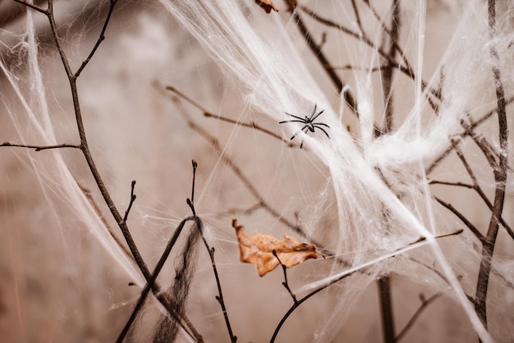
How much is the distance from the spider @ [307, 123] to the dry brown leaf @ [266, 248]?
(A) 12.5 cm
(B) 8.2 cm
(A)
What depth would a depth sensor at the camera report for the spider @ [307, 123]?
(A) 35.2 cm
(B) 53.6 cm
(A)
I want to know how far the spot at pixel [208, 38] is from the camera.
(A) 75.4 cm
(B) 108.2 cm
(C) 52.5 cm
(D) 36.6 cm
(D)
So which is further, the dry brown leaf @ [266, 248] or the spot at pixel [121, 249]?
(A) the dry brown leaf @ [266, 248]
(B) the spot at pixel [121, 249]
(B)
Estimate how far from the lens the spot at pixel [291, 84] is.
(A) 36.1 cm
(B) 56.1 cm
(A)
